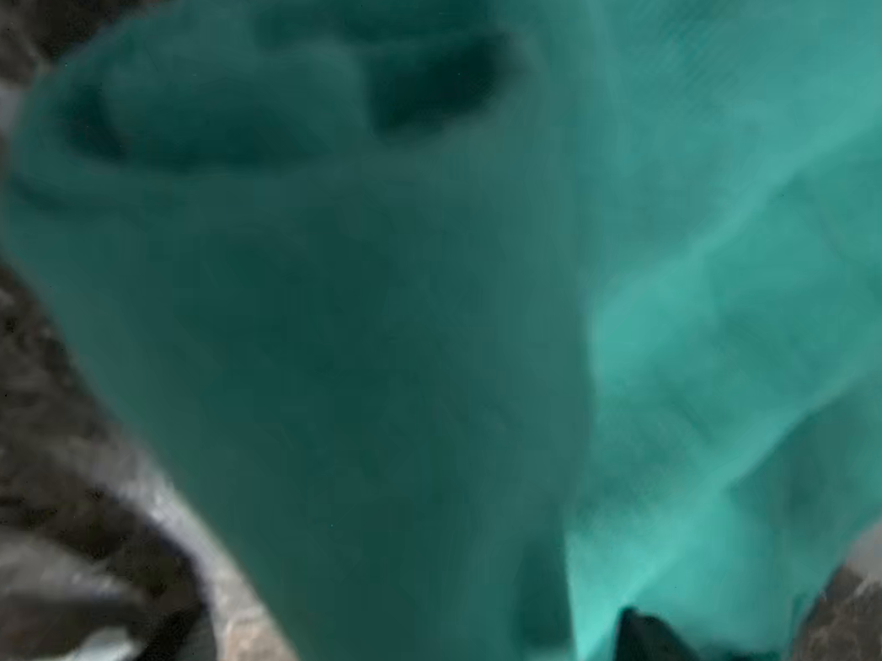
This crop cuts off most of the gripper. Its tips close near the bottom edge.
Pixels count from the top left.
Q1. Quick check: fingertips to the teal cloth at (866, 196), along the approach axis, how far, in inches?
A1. Roughly 2.0 in.

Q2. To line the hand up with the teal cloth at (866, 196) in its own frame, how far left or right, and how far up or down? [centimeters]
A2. 8.8 cm to the right and 5.8 cm up.

